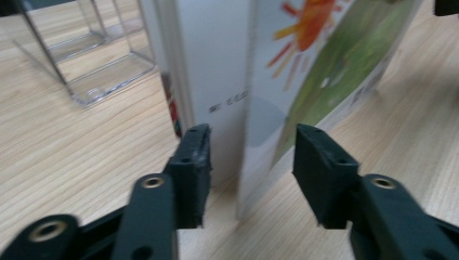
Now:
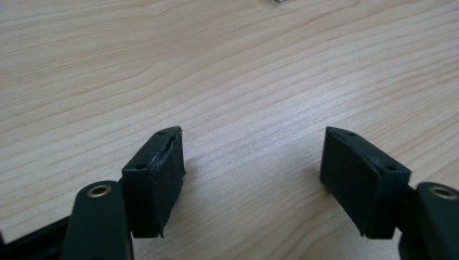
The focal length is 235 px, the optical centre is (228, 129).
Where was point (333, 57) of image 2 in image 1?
[128, 143]
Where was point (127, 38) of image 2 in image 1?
out of view
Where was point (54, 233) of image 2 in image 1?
on the gripper
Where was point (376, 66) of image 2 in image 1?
[162, 142]
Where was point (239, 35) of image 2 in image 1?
[46, 144]
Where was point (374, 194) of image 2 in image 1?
on the gripper
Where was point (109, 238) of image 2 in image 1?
on the gripper
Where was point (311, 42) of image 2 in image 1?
[111, 134]
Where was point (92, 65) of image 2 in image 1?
out of view
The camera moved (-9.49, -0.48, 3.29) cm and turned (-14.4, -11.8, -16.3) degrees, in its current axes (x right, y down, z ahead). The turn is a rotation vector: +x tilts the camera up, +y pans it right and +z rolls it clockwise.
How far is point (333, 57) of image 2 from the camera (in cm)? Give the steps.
Match in image 1: (128, 143)
Lens distortion: small
With the camera's turn undone = (128, 143) rotated by (14.4, 11.8, 16.3) degrees = (187, 64)
Disparity in x = 187 − 333 = -146 px
Pixels from centre = 187 − 228 = -41 px
Depth = (focal length × move right − pixels from centre × move ahead) ÷ disparity = (235 × (-9.49) − (-41) × 3.29) ÷ (-146) = (-2230.15 − (-134.89)) ÷ (-146) = -2095.26 ÷ (-146) = 14.4 cm
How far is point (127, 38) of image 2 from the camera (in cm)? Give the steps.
Match in image 1: out of view, so can't triangulate
Depth ≈ 15.0 cm
